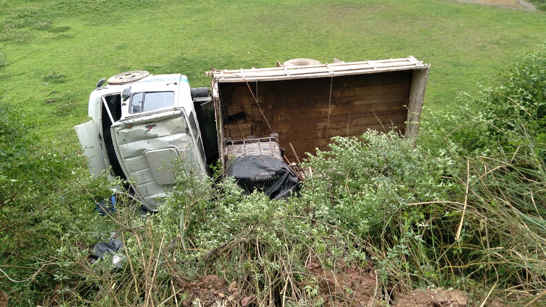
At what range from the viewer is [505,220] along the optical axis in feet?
8.60

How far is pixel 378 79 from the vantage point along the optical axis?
615 centimetres

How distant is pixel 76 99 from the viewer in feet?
30.4

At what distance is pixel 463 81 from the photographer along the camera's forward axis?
9352 millimetres

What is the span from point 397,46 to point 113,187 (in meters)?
10.4

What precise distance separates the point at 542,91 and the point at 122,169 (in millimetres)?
5229

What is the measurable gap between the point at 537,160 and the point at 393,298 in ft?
5.20

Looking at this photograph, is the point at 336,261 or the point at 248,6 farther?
the point at 248,6

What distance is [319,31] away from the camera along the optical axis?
13617 millimetres

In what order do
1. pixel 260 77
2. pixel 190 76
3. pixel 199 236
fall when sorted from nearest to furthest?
pixel 199 236, pixel 260 77, pixel 190 76

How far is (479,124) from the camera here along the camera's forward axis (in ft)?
11.9

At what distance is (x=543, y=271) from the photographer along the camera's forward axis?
7.65 feet

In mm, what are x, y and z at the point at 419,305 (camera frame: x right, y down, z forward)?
(942, 972, 2318)

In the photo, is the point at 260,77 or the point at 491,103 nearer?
the point at 491,103

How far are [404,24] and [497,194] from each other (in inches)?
490

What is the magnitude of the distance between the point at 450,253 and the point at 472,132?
1.47m

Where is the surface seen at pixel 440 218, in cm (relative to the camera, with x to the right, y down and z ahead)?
(134, 52, 289)

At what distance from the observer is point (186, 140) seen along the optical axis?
190 inches

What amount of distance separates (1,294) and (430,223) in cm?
326

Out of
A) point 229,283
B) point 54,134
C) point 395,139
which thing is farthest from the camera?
point 54,134

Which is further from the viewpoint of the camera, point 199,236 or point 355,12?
point 355,12

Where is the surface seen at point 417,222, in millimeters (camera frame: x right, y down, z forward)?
(1119, 534, 2805)

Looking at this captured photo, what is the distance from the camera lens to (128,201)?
3439 mm
